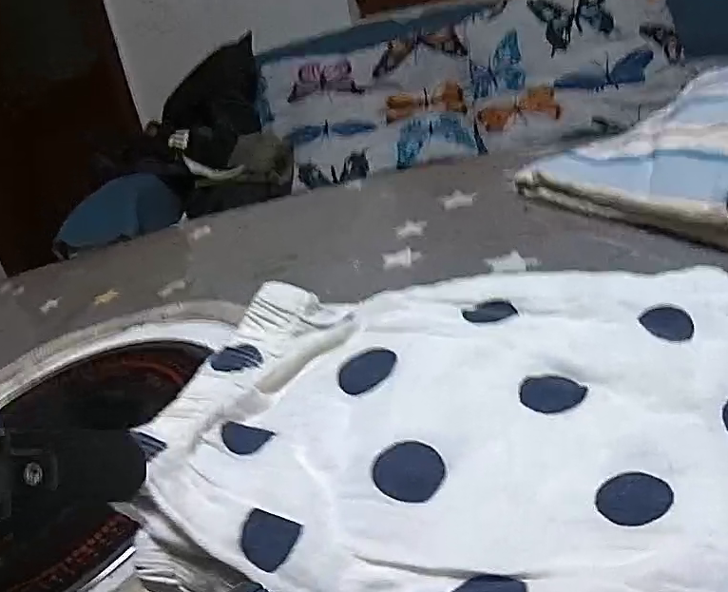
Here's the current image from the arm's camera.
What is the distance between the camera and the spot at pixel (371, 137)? About 177.7 centimetres
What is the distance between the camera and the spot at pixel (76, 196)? About 253.2 centimetres
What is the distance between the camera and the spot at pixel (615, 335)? About 22.2 centimetres
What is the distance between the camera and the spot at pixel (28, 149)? About 248.2 centimetres
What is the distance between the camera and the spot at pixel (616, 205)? About 38.3 centimetres
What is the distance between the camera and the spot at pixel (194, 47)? About 214.0 centimetres
